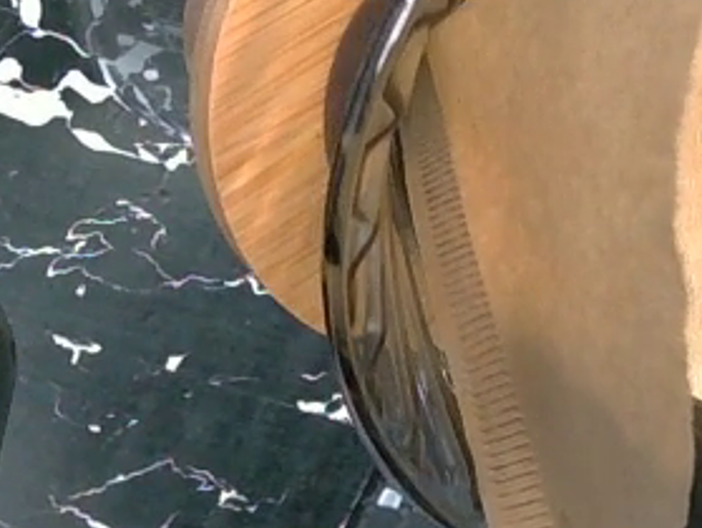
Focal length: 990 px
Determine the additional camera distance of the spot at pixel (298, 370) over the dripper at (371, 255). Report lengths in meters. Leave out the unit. 0.243
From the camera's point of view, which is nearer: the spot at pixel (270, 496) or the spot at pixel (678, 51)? spot at pixel (678, 51)
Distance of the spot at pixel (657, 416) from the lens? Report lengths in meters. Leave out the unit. 0.092
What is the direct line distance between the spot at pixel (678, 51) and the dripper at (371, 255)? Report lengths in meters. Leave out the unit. 0.044
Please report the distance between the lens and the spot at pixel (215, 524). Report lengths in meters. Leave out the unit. 0.365
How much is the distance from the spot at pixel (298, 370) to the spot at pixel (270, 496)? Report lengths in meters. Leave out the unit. 0.052
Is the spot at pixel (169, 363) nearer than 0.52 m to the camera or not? Yes
